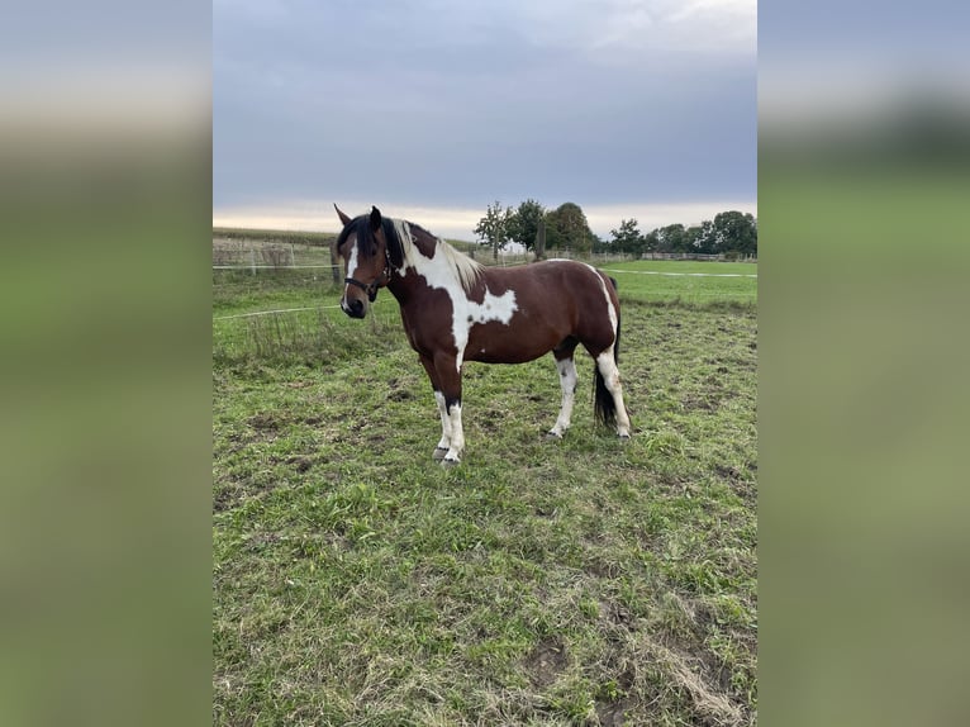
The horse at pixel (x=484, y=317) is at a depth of 380.7 cm.
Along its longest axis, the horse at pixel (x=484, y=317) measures 215.0 cm.
